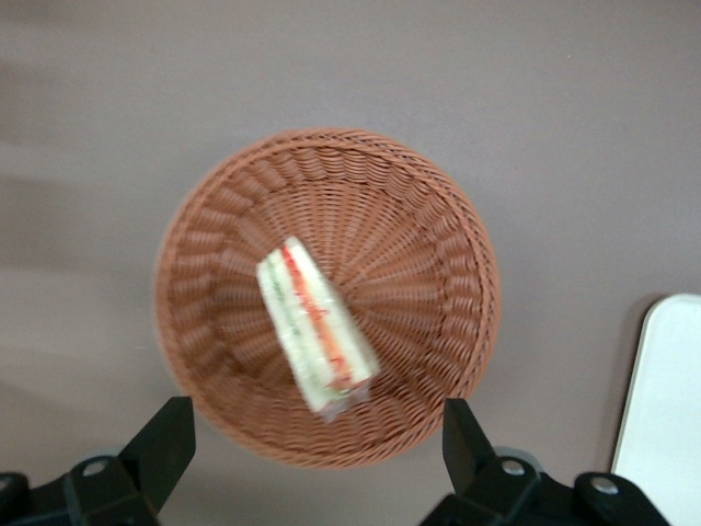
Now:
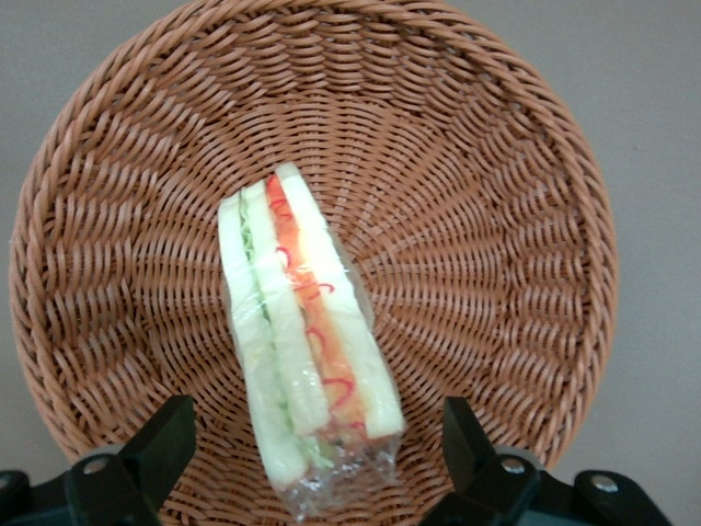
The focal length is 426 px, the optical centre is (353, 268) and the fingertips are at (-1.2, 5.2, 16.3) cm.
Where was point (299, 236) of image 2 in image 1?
[306, 284]
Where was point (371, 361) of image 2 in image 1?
[351, 347]
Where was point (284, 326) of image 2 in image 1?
[304, 338]
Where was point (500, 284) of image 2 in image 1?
[437, 277]
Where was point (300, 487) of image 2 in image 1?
[327, 409]
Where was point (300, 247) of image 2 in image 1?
[307, 291]
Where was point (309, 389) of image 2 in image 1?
[323, 366]
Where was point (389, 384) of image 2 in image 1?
[362, 356]
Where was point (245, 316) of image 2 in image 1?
[284, 334]
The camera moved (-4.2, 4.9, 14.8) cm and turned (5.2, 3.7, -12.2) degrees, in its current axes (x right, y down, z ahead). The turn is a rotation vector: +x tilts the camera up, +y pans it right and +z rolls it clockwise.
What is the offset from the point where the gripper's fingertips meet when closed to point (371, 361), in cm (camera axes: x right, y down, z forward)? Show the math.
Same point in image 1: (351, 347)
Lens distortion: small
With the camera's turn undone = (351, 347) rotated by (-5.2, -3.7, 12.2) degrees = (302, 383)
Parallax in x = 302 - 371 = -69 px
Pixels from centre = 302 - 353 = -51 px
Depth = (focal length * move right - pixels from centre * move ahead) / parallax = (426 * (-4.2) - (-51) * 14.8) / (-69) = (-1789.2 - (-754.8)) / (-69) = -1034.4 / (-69) = 15.0 cm
Right of the camera = (x - centre x) * depth / focal length = (371 - 353) * 15.0 / 426 = 0.6 cm
Down from the camera = (y - centre y) * depth / focal length = (361 - 268) * 15.0 / 426 = 3.3 cm
Offset = (right, down, depth) - fingertips = (0.6, 3.3, 15.0) - (-1.2, 5.2, 16.3) = (1.8, -1.9, -1.3) cm
Would the fingertips close on that exact spot? no
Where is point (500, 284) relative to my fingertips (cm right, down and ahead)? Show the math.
Same point in image 1: (437, 277)
Lens distortion: small
With the camera's turn undone = (437, 277) rotated by (-5.2, -3.7, 12.2) degrees = (402, 330)
Parallax in x = 402 - 500 = -98 px
Pixels from centre = 402 - 353 = 49 px
Depth = (focal length * move right - pixels from centre * move ahead) / parallax = (426 * (-4.2) - 49 * 14.8) / (-98) = (-1789.2 - 725.2) / (-98) = -2514.4 / (-98) = 25.7 cm
Right of the camera = (x - centre x) * depth / focal length = (500 - 353) * 25.7 / 426 = 8.9 cm
Down from the camera = (y - centre y) * depth / focal length = (284 - 268) * 25.7 / 426 = 1.0 cm
Offset = (right, down, depth) - fingertips = (8.9, 1.0, 25.7) - (-1.2, 5.2, 16.3) = (10.1, -4.2, 9.4) cm
Would the fingertips close on that exact spot? no
